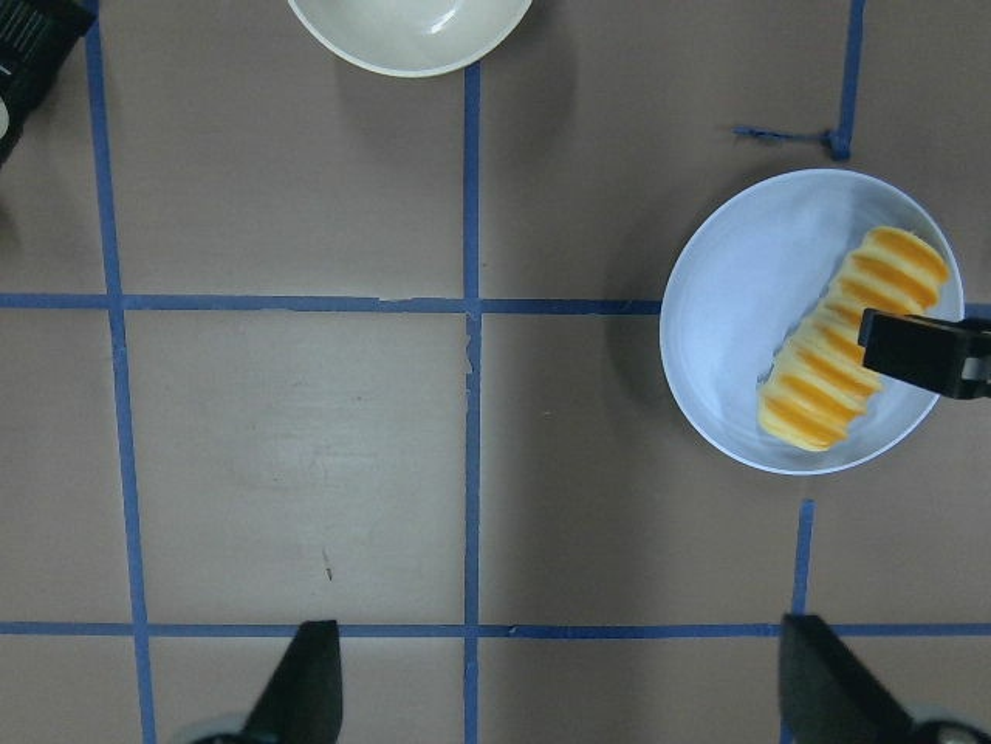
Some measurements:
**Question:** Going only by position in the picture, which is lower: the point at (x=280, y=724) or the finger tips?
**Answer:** the point at (x=280, y=724)

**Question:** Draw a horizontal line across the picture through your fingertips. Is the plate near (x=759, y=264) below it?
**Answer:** no

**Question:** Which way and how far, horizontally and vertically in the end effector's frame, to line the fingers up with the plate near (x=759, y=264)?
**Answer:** right 16.0 cm, up 9.5 cm

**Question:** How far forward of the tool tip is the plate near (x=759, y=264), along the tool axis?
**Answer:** 33.7 cm

